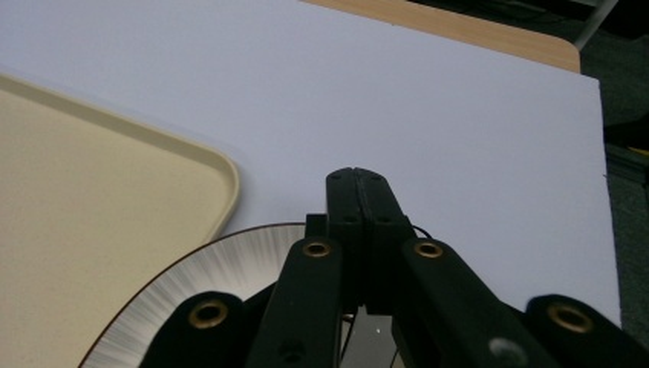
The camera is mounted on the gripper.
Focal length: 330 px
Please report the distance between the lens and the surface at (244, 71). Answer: Roughly 29.1cm.
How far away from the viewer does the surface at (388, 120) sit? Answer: Roughly 26.6cm.
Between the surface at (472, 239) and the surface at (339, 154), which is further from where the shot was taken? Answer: The surface at (339, 154).
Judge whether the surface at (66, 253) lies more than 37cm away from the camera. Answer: Nope.
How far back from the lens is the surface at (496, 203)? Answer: Roughly 22.7cm.
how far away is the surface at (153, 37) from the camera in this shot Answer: Roughly 31.3cm.
